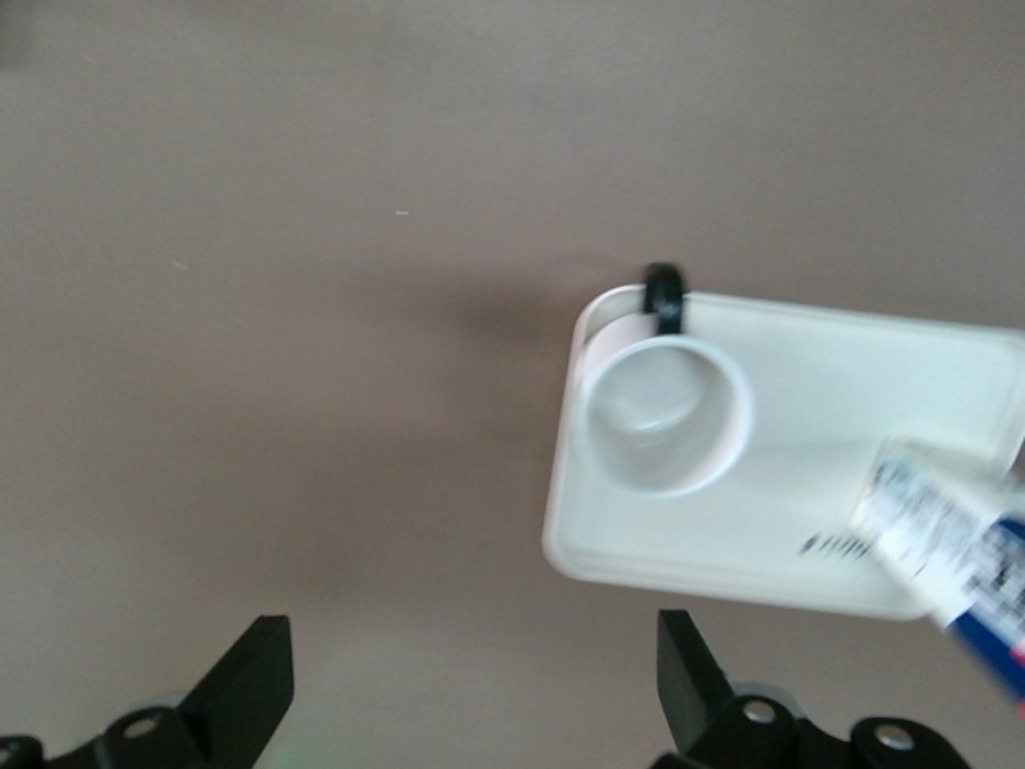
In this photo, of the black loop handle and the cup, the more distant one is the cup.
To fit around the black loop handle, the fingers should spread 2.1 centimeters.
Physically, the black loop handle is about 4.0 centimeters in length.
